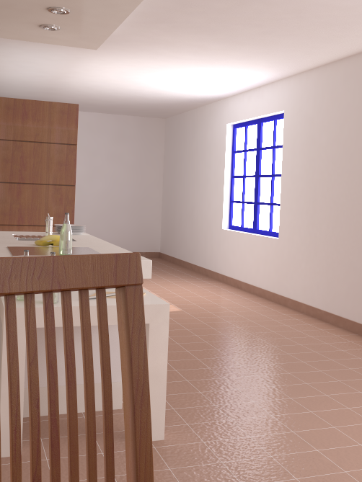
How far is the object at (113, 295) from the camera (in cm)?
318.8
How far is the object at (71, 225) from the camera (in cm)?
523.1
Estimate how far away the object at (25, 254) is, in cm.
295.6
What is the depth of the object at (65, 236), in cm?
352.0
